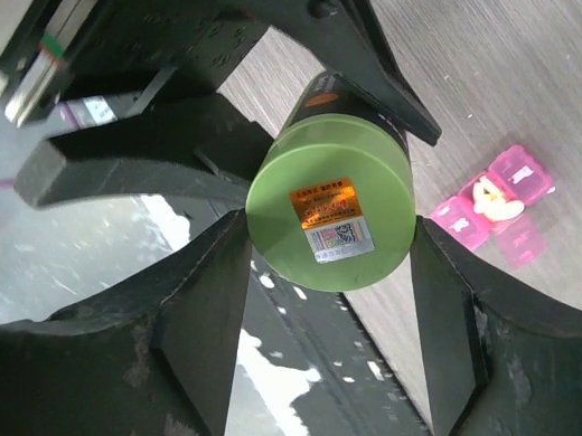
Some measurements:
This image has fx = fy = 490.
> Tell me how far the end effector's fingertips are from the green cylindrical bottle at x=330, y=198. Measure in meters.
0.016 meters
